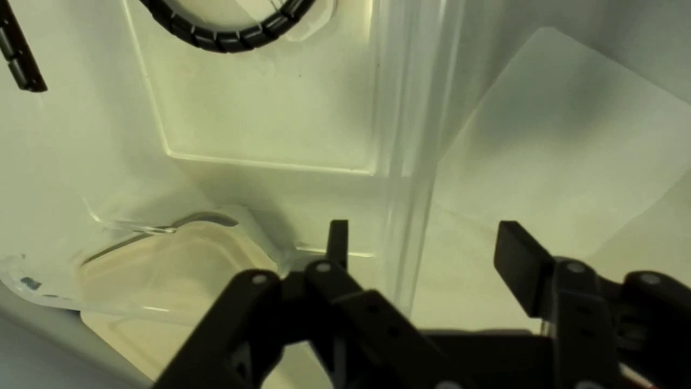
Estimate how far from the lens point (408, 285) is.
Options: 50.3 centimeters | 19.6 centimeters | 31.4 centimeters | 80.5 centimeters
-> 31.4 centimeters
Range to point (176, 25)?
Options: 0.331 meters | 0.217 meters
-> 0.217 meters
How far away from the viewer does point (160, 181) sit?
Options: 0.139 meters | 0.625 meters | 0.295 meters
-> 0.295 meters
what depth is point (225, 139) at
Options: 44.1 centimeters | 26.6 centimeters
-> 26.6 centimeters
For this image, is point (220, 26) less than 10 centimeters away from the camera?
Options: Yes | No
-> No
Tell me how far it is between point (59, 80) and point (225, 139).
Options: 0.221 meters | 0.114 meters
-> 0.114 meters
